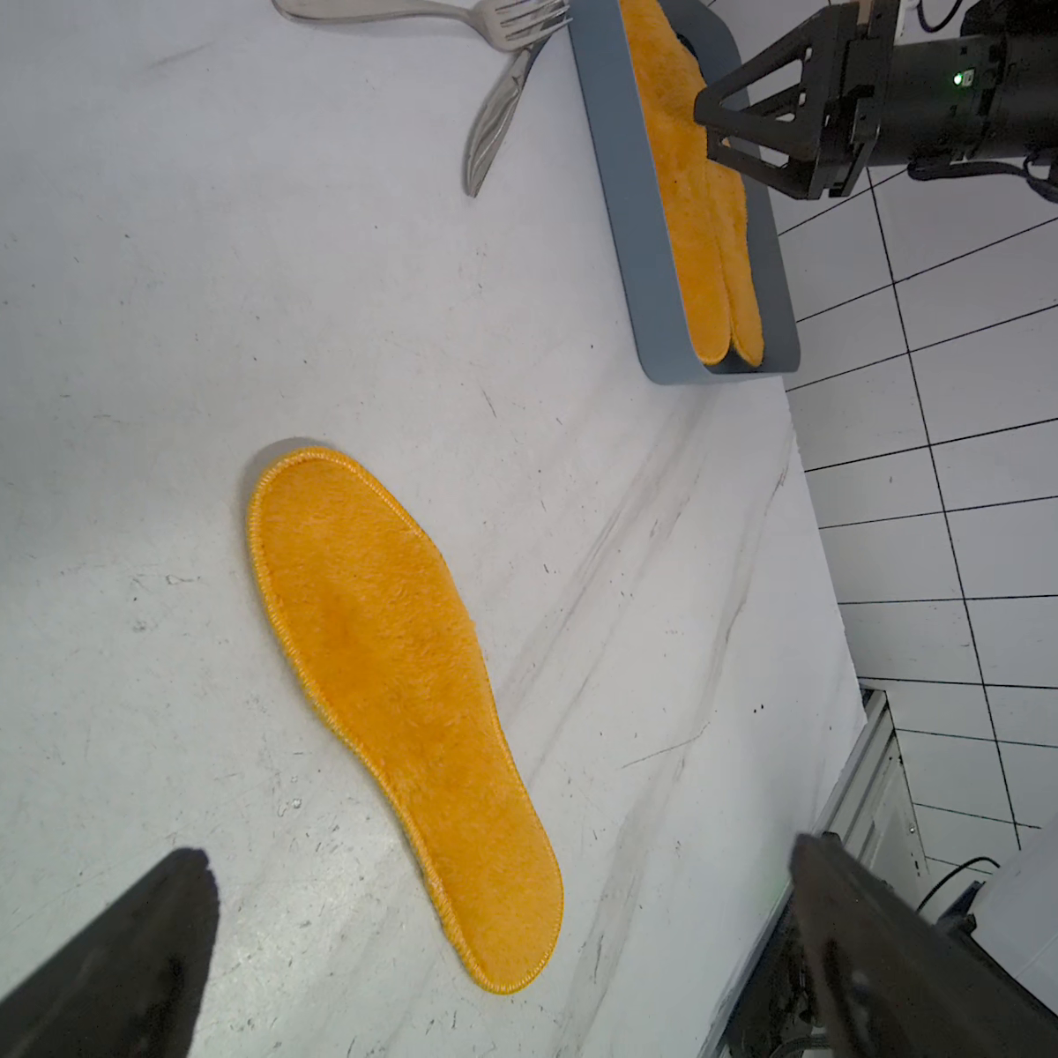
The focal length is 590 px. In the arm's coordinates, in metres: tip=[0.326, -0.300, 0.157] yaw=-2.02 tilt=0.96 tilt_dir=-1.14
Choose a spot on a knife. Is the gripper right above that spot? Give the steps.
Knife: pixel (496, 112)
Spot straight below the gripper: (202, 768)
Offset right in the picture ~ 0.123 m
Offset up in the picture ~ 0.316 m
Picture right, in the arm's axes = (cos(yaw), sin(yaw)) = (cos(-2.02), sin(-2.02)) = (-0.434, -0.901)
Picture up, in the arm's axes = (-sin(yaw), cos(yaw)) = (0.901, -0.434)
Move = offset right * picture right + offset up * picture up = 0.123 * (-0.434, -0.901) + 0.316 * (0.901, -0.434) = (0.231, -0.248) m
Target = tip + move = (0.326, -0.300) + (0.231, -0.248) = (0.557, -0.548) m
Length of the move = sqrt(0.231**2 + (-0.248)**2) = 0.339 m
Lined up (within 0.02 m)? 0.339 >= 0.02, so no
